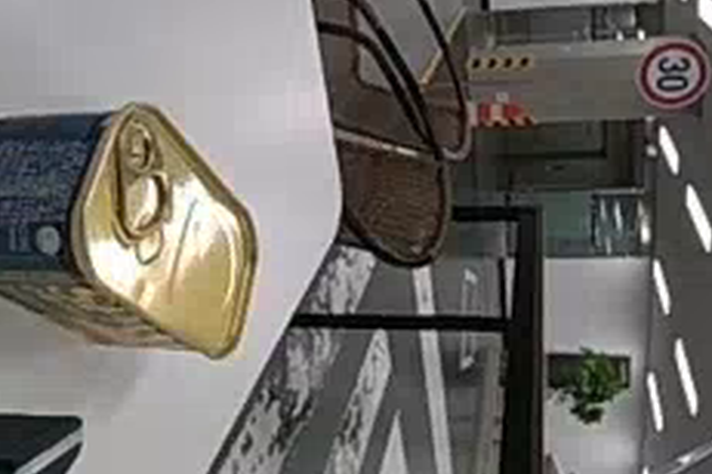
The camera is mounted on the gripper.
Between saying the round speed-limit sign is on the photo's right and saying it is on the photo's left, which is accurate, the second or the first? the first
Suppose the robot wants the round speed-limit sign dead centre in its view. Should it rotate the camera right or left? right
